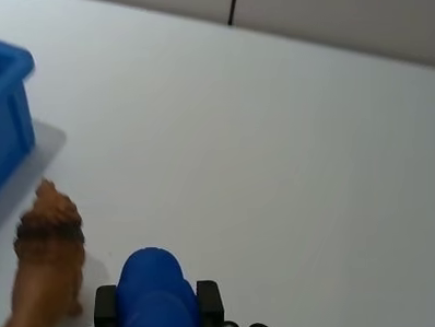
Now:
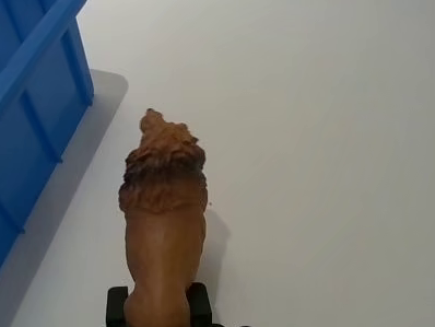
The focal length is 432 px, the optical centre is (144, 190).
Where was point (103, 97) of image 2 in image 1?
[42, 147]
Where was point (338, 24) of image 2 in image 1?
[250, 114]
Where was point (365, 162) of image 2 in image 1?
[242, 235]
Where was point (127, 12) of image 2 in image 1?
[79, 73]
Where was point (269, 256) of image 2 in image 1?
hidden
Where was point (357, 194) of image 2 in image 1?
[230, 261]
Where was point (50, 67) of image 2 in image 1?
out of view
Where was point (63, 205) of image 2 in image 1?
out of view
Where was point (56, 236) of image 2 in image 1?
out of view
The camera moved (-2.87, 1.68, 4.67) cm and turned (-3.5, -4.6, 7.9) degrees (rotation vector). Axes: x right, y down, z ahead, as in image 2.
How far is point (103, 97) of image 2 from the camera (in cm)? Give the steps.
In image 1: (42, 147)
Lens distortion: small
Corrected for the turn = (42, 147) rotated by (3.5, 4.6, -7.9) degrees = (71, 133)
Disparity in y = 133 − 97 = 36 px
Pixels from centre = 133 − 190 = -57 px
Depth = (focal length × move down − pixels from centre × move ahead) / disparity = (432 × 1.68 − (-57) × 4.67) / 36 = (725.76 − (-266.19)) / 36 = 991.95 / 36 = 27.6 cm
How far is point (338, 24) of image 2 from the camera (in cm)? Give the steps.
In image 1: (250, 114)
Lens distortion: small
Corrected for the turn = (250, 114) rotated by (3.5, 4.6, -7.9) degrees = (275, 68)
Disparity in x = 275 − 338 = -63 px
Pixels from centre = 275 − 144 = 131 px
Depth = (focal length × move right − pixels from centre × move ahead) / disparity = (432 × (-2.87) − 131 × 4.67) / (-63) = (-1239.84 − 611.77) / (-63) = -1851.61 / (-63) = 29.4 cm
